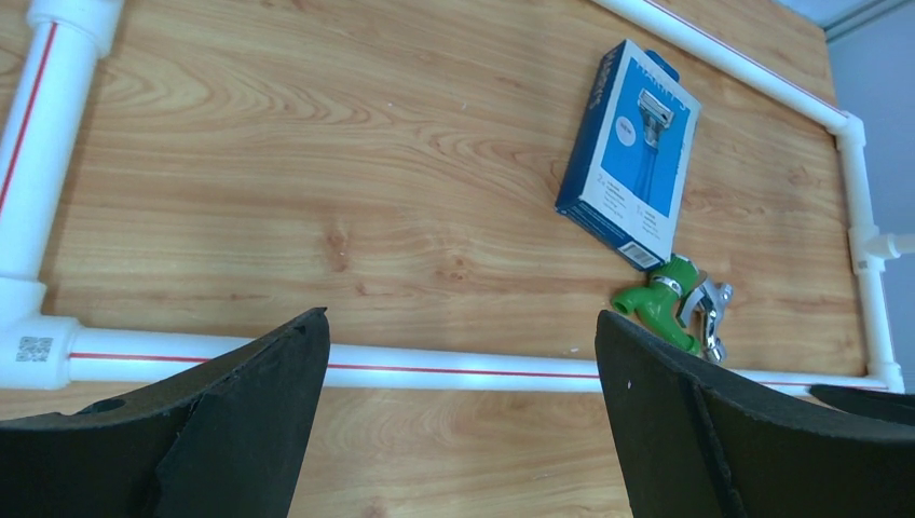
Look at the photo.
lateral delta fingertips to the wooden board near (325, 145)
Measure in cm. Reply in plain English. The arm's lateral step to align the jaws with the wooden board near (325, 145) is 9.5 centimetres left.
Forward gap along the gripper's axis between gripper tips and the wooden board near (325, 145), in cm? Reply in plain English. Along the tool axis, the wooden board near (325, 145) sits beyond the tool tip by 18.1 centimetres.
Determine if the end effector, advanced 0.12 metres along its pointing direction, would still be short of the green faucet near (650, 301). yes
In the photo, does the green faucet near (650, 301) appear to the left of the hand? no
